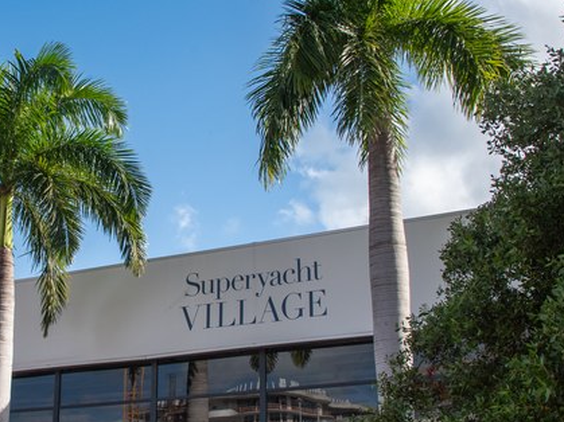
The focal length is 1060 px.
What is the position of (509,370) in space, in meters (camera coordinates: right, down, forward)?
(1.81, 1.29, 8.85)

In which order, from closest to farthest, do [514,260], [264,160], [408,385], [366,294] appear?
1. [514,260]
2. [408,385]
3. [264,160]
4. [366,294]

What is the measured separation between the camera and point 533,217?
938 cm

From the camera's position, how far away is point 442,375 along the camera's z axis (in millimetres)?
10844

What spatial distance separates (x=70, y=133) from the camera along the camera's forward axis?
1868cm

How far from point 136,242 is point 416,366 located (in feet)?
27.2

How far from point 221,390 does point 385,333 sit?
18.0 ft

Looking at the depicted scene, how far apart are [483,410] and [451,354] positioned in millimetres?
933

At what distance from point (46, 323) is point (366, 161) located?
723 centimetres

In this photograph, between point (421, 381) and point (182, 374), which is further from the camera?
point (182, 374)

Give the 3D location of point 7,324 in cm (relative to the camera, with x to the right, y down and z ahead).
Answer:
(-469, 194, 1767)

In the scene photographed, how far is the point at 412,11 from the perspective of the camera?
15.6 meters

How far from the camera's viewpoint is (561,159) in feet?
29.7

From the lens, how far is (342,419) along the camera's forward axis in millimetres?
17712

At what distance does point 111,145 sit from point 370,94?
6259mm

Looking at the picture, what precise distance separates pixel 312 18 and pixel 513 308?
638 cm

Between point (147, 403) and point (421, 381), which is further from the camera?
point (147, 403)

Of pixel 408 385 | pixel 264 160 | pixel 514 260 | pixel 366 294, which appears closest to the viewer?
pixel 514 260

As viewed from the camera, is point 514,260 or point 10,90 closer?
point 514,260

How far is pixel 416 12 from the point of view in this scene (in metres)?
15.6

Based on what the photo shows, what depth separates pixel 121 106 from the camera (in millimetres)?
19225

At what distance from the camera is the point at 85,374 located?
65.3ft

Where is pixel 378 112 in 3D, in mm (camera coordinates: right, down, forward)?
(1228, -1277, 14114)
